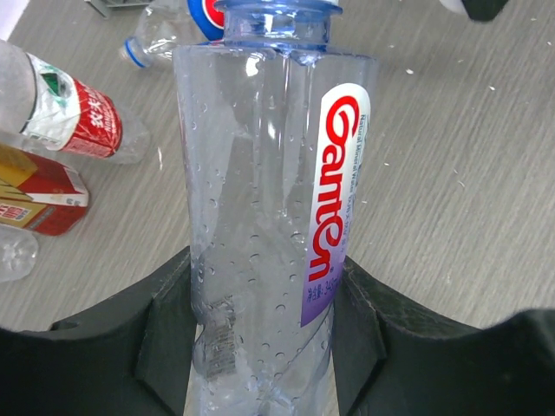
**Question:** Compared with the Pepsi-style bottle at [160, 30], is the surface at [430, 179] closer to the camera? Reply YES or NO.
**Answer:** YES

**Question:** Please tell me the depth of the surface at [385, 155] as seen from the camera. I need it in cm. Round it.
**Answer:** 30 cm

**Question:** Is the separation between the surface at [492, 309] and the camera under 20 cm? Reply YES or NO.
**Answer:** NO

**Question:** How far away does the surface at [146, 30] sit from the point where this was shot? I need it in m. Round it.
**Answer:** 0.35 m

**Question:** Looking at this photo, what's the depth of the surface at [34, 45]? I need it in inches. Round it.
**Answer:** 19 in

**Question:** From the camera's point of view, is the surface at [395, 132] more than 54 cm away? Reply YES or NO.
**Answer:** NO

